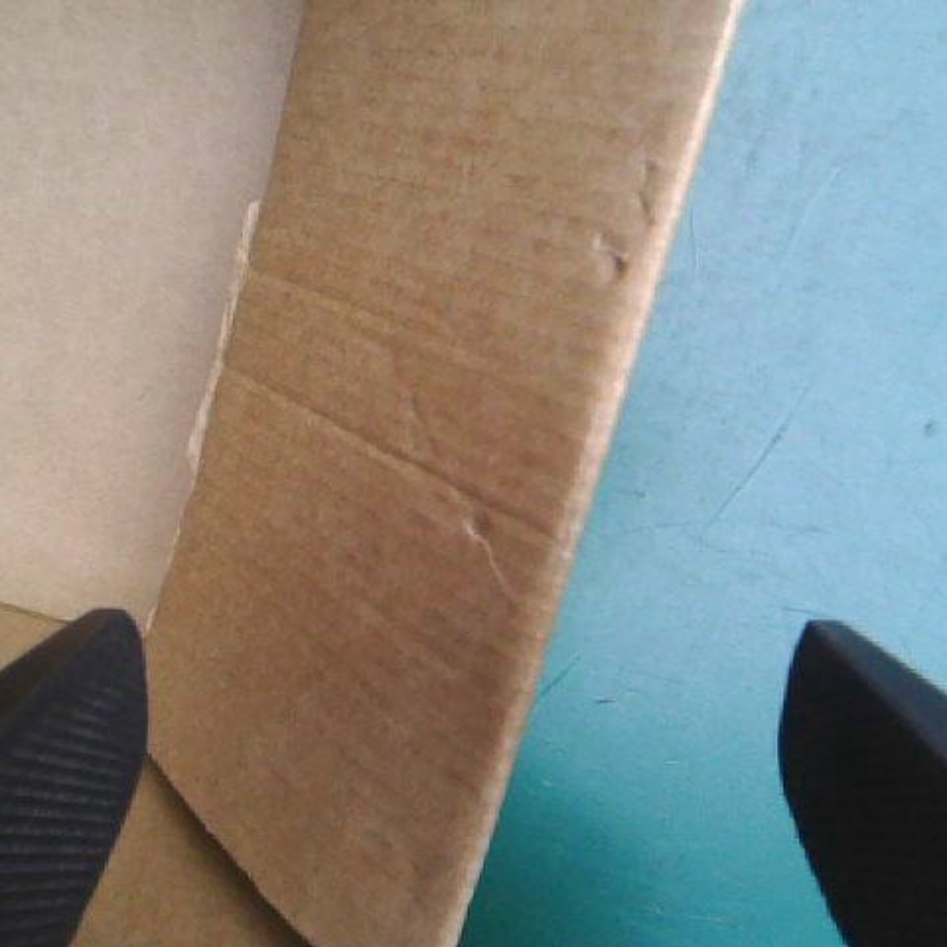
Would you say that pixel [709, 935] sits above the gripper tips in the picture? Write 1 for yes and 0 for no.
0.
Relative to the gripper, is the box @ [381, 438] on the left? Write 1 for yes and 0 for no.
1
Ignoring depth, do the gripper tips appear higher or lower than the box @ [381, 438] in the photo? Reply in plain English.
The gripper tips are lower in the photo.
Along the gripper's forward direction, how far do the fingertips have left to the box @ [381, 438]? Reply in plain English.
The approach depth from the fingertips to the box @ [381, 438] is about 5.2 cm.
